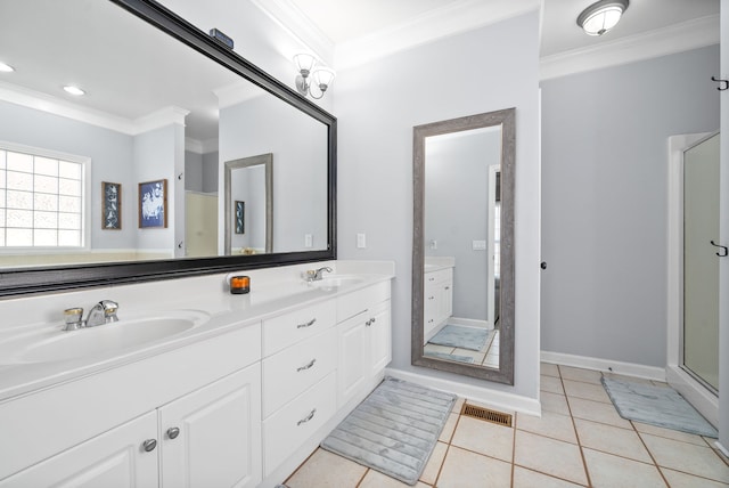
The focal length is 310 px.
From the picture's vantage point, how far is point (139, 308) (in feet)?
4.27

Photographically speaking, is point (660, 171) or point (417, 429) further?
point (660, 171)

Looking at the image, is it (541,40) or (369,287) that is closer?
(369,287)

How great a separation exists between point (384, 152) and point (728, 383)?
2.35 m

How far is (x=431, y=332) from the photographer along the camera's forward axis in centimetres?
234

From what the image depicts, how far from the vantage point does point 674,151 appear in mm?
2369

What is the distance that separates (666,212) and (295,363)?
2.95m

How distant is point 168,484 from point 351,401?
1204 mm

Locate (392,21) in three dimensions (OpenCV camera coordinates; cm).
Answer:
(20, -163, 229)

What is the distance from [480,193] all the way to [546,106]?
1.32m

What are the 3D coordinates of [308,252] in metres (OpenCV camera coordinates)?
(-0.42, 0.06, 2.33)

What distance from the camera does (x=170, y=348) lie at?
895 mm

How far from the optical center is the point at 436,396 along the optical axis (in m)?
2.15

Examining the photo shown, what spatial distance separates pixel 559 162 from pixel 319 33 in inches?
89.3

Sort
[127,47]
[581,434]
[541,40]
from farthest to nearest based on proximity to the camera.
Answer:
[541,40] > [581,434] > [127,47]

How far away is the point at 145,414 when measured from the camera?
850mm

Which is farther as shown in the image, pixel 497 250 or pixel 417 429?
pixel 497 250

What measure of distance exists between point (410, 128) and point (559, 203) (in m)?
1.52

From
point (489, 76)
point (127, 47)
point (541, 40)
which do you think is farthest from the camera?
point (541, 40)

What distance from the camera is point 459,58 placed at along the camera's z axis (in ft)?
7.16

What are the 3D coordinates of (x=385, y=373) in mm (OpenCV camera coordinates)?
(166, 1017, 2457)

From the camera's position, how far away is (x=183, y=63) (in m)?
1.49

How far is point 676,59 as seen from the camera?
239cm
